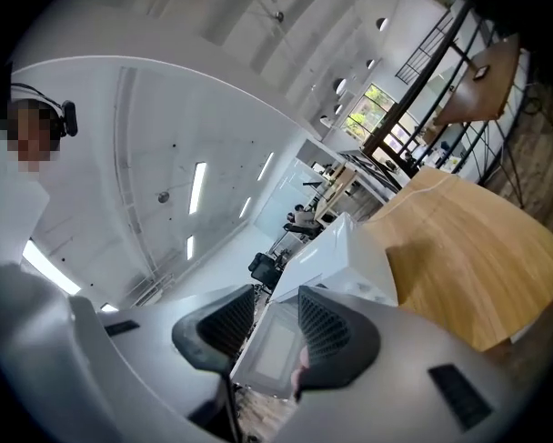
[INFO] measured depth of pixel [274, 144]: 492 centimetres.
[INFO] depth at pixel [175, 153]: 221 centimetres.
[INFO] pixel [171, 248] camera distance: 400 centimetres.
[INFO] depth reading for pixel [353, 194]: 353 centimetres.
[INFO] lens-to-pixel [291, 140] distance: 477 centimetres.
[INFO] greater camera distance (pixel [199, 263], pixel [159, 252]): Pixel [199, 263].
